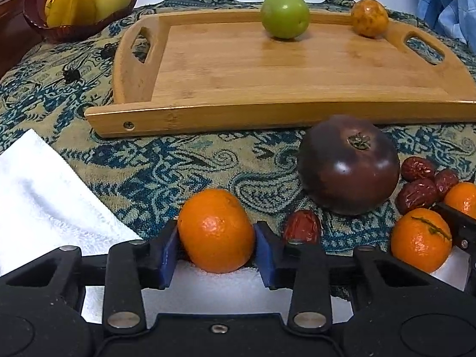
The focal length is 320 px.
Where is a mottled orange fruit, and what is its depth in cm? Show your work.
Position in the image: (214, 225)
Edges: (196, 193), (234, 270)
Size in pixels = √((234 − 196)² + (270 − 193)²) = 86 px
Actual size ≈ 3.9 cm
Depth = focal length × actual size ÷ size in pixels = 320 × 3.9 ÷ 86 = 14.5 cm
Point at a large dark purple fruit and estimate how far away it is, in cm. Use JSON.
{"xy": [349, 164], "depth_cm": 16.7}
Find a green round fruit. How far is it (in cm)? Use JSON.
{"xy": [285, 14], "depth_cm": 33.4}
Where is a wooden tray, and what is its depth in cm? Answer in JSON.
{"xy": [212, 71], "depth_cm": 29.9}
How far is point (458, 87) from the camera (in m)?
0.26
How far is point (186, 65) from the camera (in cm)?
31.3
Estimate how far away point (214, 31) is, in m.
0.39
